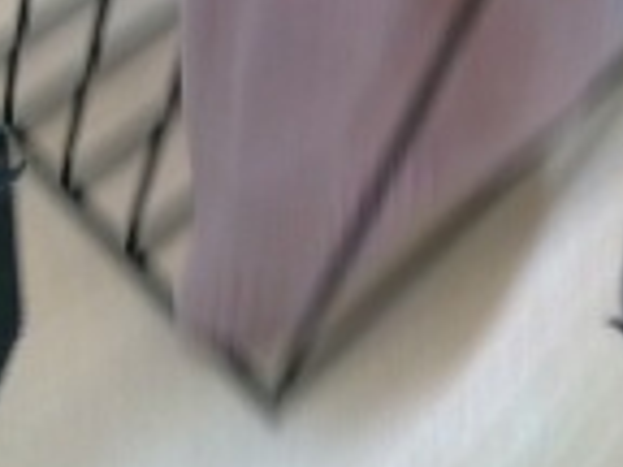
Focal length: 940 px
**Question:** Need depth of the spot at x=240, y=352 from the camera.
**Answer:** 10.6 inches.

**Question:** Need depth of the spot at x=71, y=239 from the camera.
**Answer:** 11.2 inches.

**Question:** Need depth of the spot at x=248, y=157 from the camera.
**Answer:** 7.8 inches.

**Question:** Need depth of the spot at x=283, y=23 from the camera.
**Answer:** 6.6 inches.

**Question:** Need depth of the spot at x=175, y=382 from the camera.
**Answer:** 10.5 inches.

